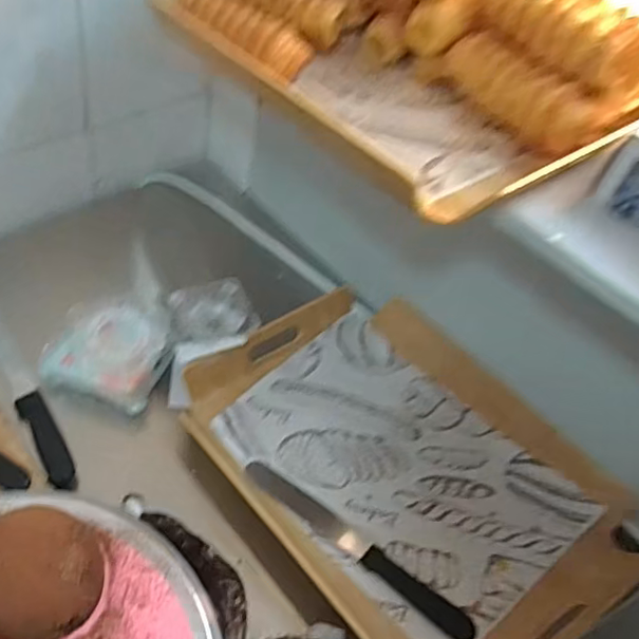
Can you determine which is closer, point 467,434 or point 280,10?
point 280,10

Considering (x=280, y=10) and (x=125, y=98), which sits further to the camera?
(x=125, y=98)

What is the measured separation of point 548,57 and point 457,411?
0.359 meters

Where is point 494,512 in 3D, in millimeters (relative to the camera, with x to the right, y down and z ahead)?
(177, 205, 682)

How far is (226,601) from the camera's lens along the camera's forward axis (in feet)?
1.773

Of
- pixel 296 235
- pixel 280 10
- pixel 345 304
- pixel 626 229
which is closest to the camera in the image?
pixel 626 229

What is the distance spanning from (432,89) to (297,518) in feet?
1.389

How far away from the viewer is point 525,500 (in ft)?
2.302

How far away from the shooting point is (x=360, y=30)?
0.693 m

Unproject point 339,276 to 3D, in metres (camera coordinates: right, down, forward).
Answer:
(0.019, -0.051, 0.885)

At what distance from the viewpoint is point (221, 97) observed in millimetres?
976

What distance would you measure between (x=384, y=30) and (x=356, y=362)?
345mm

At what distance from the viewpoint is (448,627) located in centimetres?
58.2

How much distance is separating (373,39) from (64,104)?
15.52 inches

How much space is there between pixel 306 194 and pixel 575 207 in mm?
391

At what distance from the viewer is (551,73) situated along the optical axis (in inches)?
22.60

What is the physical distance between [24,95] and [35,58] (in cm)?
4.4

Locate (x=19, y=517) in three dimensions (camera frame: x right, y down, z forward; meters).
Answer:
(-0.209, 0.137, 0.395)

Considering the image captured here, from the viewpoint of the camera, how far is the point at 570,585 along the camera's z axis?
0.676m

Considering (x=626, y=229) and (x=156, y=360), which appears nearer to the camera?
(x=626, y=229)

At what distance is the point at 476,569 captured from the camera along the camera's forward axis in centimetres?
63.7

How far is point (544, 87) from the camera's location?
568 millimetres

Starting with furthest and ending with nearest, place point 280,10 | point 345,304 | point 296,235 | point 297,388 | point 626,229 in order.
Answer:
point 296,235 > point 345,304 > point 297,388 > point 280,10 > point 626,229
